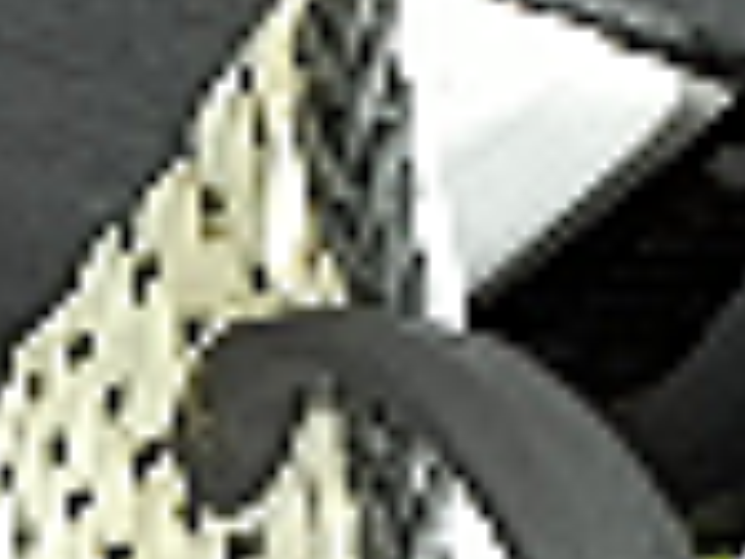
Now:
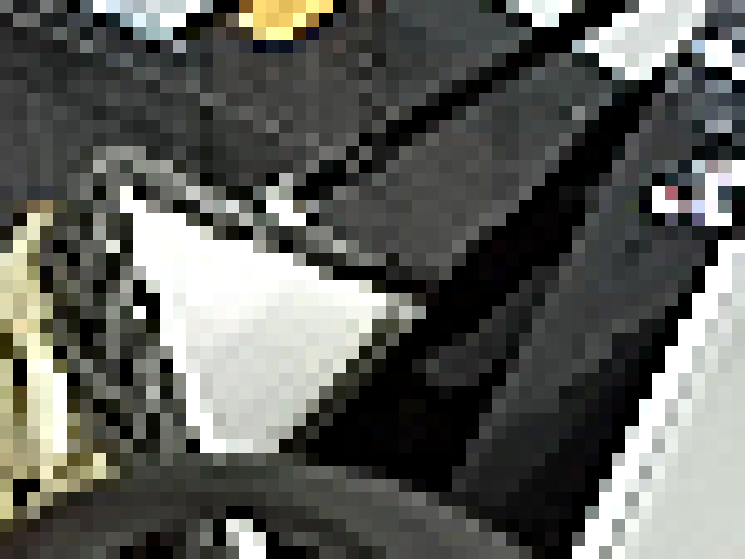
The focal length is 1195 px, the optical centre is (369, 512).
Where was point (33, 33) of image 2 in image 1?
out of view
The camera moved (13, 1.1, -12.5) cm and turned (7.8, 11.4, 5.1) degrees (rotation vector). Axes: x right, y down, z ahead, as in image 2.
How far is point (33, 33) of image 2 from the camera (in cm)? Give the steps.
In image 1: out of view, so can't triangulate
Depth by eye: about 117.0 cm
